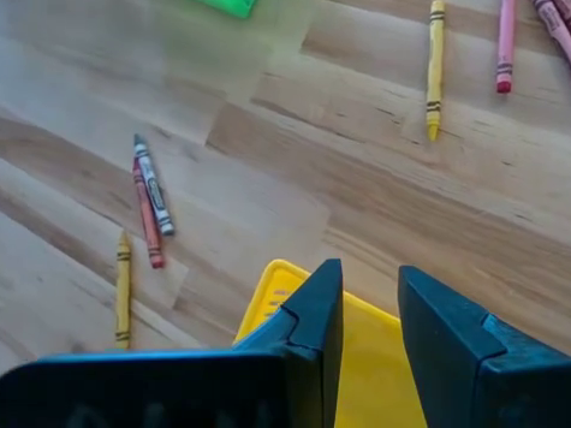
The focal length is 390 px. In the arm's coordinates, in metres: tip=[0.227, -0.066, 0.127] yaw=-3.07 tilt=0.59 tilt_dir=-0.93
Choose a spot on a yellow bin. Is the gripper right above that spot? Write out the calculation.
Yellow bin: pixel (379, 403)
Spot straight below the gripper: (437, 270)
Offset right in the picture ~ -0.036 m
Offset up in the picture ~ -0.082 m
Picture right, in the arm's axes = (cos(yaw), sin(yaw)) = (cos(-3.07), sin(-3.07)) = (-0.997, -0.072)
Picture up, in the arm's axes = (-sin(yaw), cos(yaw)) = (0.072, -0.997)
Move = offset right * picture right + offset up * picture up = -0.036 * (-0.997, -0.072) + (-0.082) * (0.072, -0.997) = (0.030, 0.084) m
Goal = tip + move = (0.227, -0.066) + (0.030, 0.084) = (0.257, 0.018) m
Distance to move = sqrt(0.030**2 + 0.084**2) = 0.089 m
Lined up (within 0.02 m)? 0.089 >= 0.02, so no
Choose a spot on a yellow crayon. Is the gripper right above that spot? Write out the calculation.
Yellow crayon: pixel (429, 117)
Spot straight below the gripper: (437, 270)
Offset right in the picture ~ -0.001 m
Offset up in the picture ~ 0.095 m
Picture right, in the arm's axes = (cos(yaw), sin(yaw)) = (cos(-3.07), sin(-3.07)) = (-0.997, -0.072)
Picture up, in the arm's axes = (-sin(yaw), cos(yaw)) = (0.072, -0.997)
Move = offset right * picture right + offset up * picture up = -0.001 * (-0.997, -0.072) + 0.095 * (0.072, -0.997) = (0.008, -0.095) m
Goal = tip + move = (0.227, -0.066) + (0.008, -0.095) = (0.235, -0.161) m
Distance to move = sqrt(0.008**2 + (-0.095)**2) = 0.095 m
Lined up (within 0.02 m)? 0.095 >= 0.02, so no
